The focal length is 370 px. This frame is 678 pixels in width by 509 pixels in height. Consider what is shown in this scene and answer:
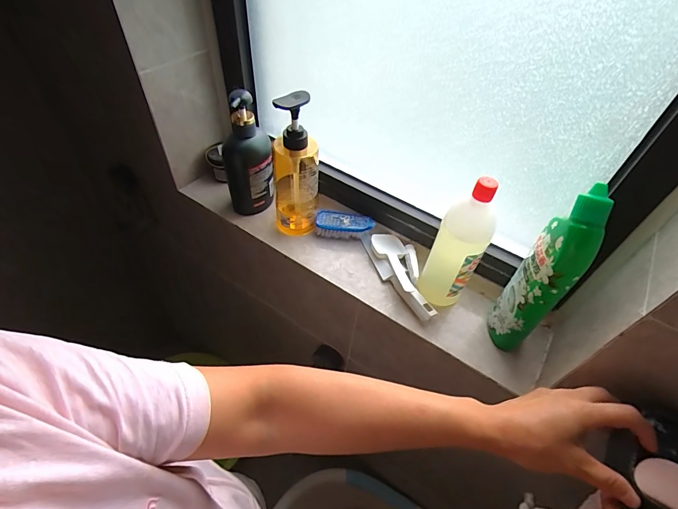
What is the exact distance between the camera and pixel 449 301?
1.734 ft

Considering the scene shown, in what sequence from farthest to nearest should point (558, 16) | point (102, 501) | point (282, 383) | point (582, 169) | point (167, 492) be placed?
point (582, 169) > point (558, 16) > point (282, 383) > point (167, 492) > point (102, 501)

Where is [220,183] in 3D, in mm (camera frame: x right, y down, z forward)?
(-219, -131, 680)

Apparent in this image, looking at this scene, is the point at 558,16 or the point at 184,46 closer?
the point at 558,16

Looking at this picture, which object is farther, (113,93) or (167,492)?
(113,93)

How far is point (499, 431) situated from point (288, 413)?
183 mm

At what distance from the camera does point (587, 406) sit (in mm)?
315

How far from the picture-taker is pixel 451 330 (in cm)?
51.9

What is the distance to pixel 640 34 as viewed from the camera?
31.8 centimetres

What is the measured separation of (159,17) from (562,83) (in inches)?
20.05

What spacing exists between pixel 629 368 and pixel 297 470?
92.3 cm

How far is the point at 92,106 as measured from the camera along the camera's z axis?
0.648m

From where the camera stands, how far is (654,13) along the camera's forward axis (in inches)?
12.05

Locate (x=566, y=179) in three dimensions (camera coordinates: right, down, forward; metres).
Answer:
(0.264, -0.087, 0.426)

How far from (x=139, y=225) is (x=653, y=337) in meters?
0.879

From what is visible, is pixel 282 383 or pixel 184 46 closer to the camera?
pixel 282 383

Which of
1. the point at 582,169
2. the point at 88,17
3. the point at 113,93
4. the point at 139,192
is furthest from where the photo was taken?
the point at 139,192

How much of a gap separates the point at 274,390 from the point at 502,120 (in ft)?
1.255

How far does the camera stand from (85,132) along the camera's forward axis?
0.699 meters

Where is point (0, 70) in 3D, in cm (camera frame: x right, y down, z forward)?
(-63.4, -34.5, 68.9)

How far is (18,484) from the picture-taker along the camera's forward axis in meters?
0.172

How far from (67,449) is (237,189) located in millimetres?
466

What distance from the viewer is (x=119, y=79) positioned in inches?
21.64
